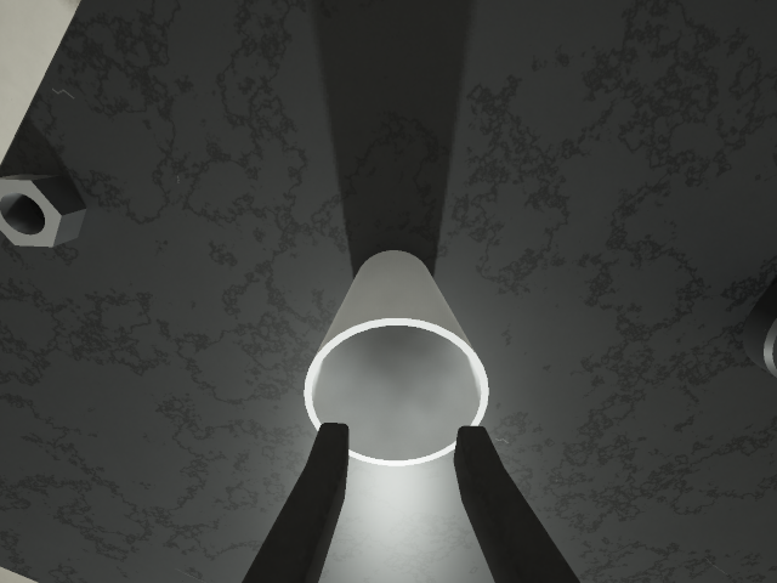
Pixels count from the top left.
**Question:** find the forward offset of the cup at pixel 396,367 from the fingertips along the gripper's pointing direction
Use inches.
**Answer:** 3.5

**Question:** How far is the nut at pixel 54,205 from the end of the gripper fingers, in inches?
**Answer:** 9.4

**Question:** Could you work out the full three-part move from my fingertips to the spot at pixel 583,46, in inches?
**Answer:** right by 4.0; up by 5.3; forward by 5.6

**Question:** my fingertips and the spot at pixel 657,436: how far apart, in inches?
**Answer:** 11.5

**Question:** Guess how far the spot at pixel 215,396 is from the lens. Use inches.
**Answer:** 11.8

**Question:** Test item: indicate whether the spot at pixel 215,396 is located left or right of the gripper.
**Answer:** left

